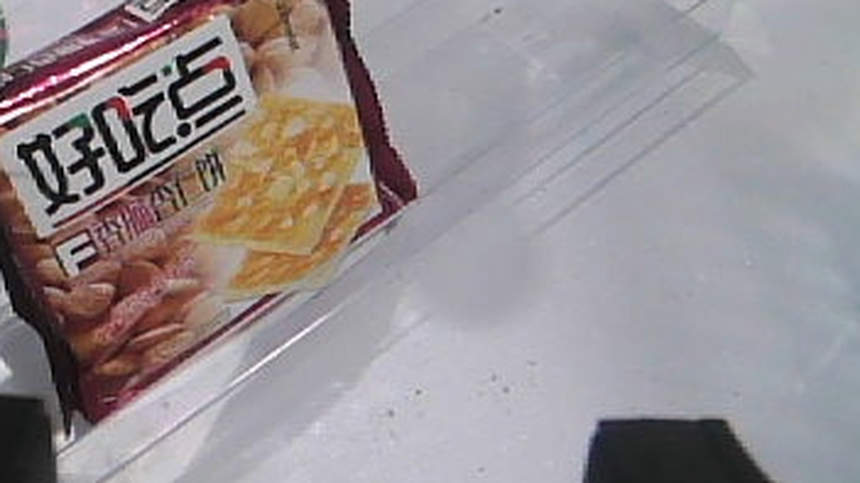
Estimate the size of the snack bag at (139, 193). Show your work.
True size ≈ 13.4 cm
Edges: (3, 272), (364, 64)
Size in pixels = √((364 - 3)² + (272 - 64)²) = 417 px
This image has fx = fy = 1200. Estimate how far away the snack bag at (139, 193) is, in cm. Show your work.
Distance from the camera = focal length · true size / size in pixels = 1200 · 13.4 / 417 = 38.6 cm
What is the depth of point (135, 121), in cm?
34.9
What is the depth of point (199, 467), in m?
0.400
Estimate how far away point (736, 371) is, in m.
0.414
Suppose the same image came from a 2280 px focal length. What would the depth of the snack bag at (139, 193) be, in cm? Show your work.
Distance from the camera = focal length · true size / size in pixels = 2280 · 13.4 / 417 = 73.3 cm
